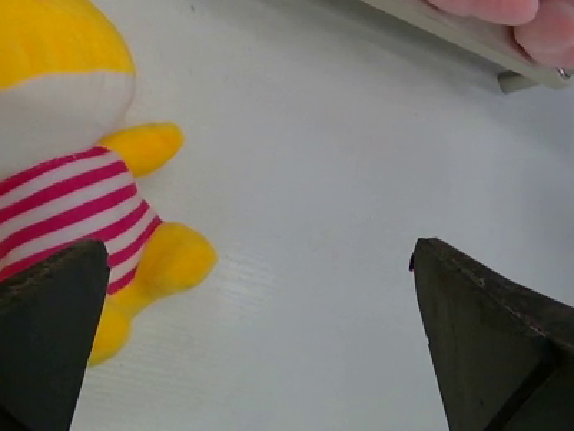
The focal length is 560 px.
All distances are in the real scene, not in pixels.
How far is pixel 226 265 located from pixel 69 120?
15.4cm

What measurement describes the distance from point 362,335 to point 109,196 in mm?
247

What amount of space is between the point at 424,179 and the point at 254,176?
0.186 m

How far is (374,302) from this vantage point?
43.8cm

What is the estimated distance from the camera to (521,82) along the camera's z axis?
0.583m

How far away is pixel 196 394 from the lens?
334 mm

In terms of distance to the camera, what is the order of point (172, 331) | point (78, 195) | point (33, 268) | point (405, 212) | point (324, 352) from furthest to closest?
1. point (405, 212)
2. point (324, 352)
3. point (172, 331)
4. point (78, 195)
5. point (33, 268)

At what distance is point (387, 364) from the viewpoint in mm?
441

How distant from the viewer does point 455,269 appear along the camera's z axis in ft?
0.391

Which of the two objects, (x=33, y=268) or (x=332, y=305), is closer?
(x=33, y=268)

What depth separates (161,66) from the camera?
1.111ft

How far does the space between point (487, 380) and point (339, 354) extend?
316mm

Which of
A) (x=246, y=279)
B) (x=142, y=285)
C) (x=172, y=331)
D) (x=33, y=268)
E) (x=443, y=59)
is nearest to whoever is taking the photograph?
(x=33, y=268)

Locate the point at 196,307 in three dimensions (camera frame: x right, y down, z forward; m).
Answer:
(-0.054, 0.055, 0.340)

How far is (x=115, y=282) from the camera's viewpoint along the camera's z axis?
25.0 cm

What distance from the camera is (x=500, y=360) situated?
96 mm

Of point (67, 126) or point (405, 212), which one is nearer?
point (67, 126)

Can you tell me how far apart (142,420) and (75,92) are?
184 millimetres

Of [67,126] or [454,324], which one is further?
[67,126]

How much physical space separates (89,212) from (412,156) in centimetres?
32.1

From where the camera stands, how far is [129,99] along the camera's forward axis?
0.845 ft

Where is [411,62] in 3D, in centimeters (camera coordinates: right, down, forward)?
(11.2, -13.8, 49.9)

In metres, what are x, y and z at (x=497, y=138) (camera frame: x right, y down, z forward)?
(0.220, -0.081, 0.582)
